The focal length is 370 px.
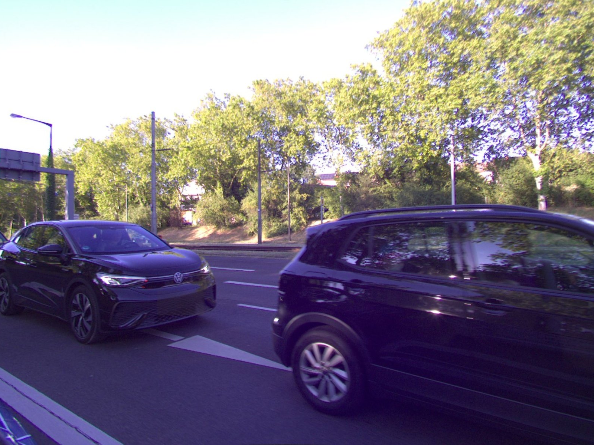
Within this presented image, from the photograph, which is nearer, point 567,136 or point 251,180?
point 567,136

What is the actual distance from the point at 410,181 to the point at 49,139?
3937cm

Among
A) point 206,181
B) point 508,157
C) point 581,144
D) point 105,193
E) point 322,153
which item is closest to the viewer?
point 581,144

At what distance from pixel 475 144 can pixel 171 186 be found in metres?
42.8

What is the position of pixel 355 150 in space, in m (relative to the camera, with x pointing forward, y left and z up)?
(47.26, -7.41, 8.98)

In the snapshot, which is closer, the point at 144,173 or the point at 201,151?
the point at 201,151

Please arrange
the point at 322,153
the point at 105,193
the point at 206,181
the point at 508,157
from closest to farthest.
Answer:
1. the point at 508,157
2. the point at 322,153
3. the point at 206,181
4. the point at 105,193

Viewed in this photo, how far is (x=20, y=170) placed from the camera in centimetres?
2546

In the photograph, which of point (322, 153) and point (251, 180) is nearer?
point (322, 153)

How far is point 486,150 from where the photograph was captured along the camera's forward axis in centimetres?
3978

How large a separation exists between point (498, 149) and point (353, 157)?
17.1 m

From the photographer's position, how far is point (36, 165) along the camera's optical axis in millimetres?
26869

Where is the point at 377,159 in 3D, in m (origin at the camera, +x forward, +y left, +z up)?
(46.18, -9.90, 7.61)

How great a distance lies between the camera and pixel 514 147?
3947cm

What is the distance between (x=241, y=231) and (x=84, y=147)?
32020 millimetres

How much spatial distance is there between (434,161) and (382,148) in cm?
560

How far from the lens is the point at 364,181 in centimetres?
4293

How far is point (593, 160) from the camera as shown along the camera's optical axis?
34.6 m

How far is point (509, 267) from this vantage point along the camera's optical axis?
342cm

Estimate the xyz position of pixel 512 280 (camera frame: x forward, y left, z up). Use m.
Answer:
(2.98, -1.70, -0.45)

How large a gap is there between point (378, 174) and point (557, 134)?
18622mm

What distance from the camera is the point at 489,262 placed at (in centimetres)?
346

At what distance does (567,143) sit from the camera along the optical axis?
116 ft
